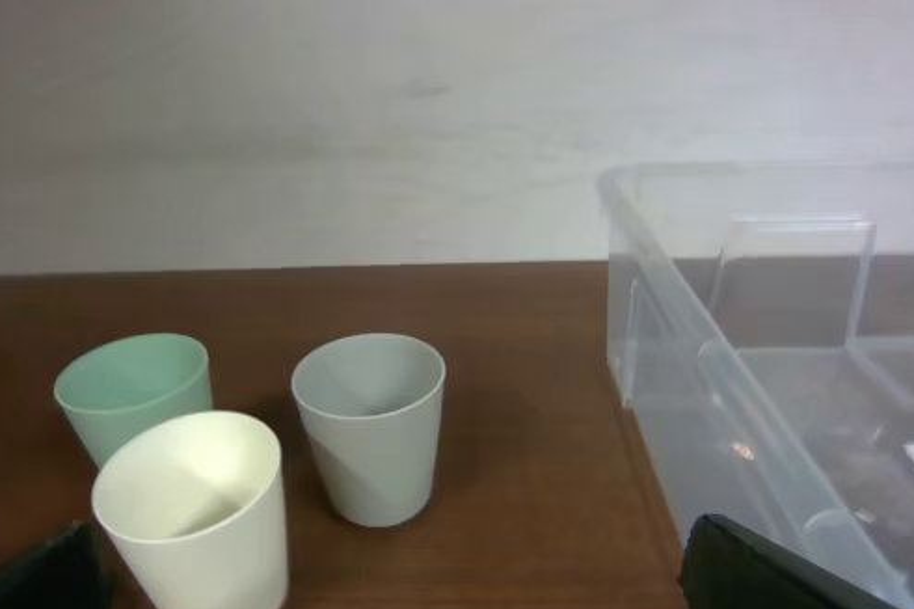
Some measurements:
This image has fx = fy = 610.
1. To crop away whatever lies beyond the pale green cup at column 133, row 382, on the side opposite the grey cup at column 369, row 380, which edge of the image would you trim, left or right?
left
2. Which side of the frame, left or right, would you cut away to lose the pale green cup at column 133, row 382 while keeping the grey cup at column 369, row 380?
left
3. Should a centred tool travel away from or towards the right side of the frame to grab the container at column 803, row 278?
towards
